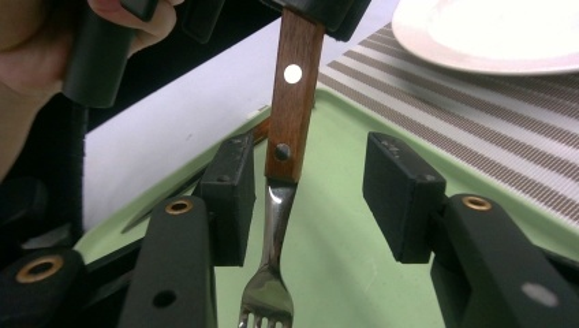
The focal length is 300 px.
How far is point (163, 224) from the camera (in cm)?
7.0
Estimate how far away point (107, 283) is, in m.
0.069
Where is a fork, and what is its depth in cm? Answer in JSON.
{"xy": [284, 172], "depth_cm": 9.7}
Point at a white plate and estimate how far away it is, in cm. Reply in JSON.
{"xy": [493, 37], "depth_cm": 25.3}
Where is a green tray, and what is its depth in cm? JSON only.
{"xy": [354, 290], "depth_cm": 16.2}
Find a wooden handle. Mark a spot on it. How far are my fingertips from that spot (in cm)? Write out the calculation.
Where the fingertips would meet: pixel (312, 186), depth ≈ 11.2 cm
Wooden handle: pixel (302, 30), depth ≈ 9.0 cm
Ahead = object depth - fingertip depth = 9.0 - 11.2 = -2.2 cm
Right of the fingertips ≈ -0.5 cm
Down from the fingertips ≈ -4.9 cm
Total distance = sqrt(ahead^2 + right^2 + down^2) = sqrt((-2.2)^2 + (-0.5)^2 + (-4.9)^2) = 5.4 cm
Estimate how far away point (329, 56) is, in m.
0.335
